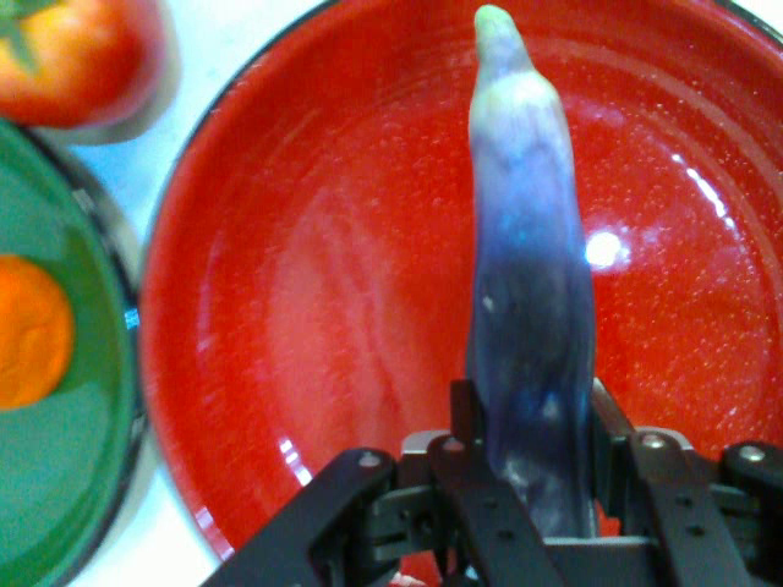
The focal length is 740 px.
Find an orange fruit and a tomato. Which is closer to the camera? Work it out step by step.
Orange fruit: pixel (31, 332), depth ≈ 28.0 cm
Tomato: pixel (74, 55), depth ≈ 23.2 cm
Comparison: 23.2 < 28.0
Closer to the camera: tomato
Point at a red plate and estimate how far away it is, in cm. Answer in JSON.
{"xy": [307, 318], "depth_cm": 27.7}
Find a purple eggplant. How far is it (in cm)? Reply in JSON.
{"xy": [529, 318], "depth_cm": 16.1}
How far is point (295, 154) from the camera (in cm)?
26.5
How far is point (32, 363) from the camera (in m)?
0.283
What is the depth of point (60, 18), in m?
0.225
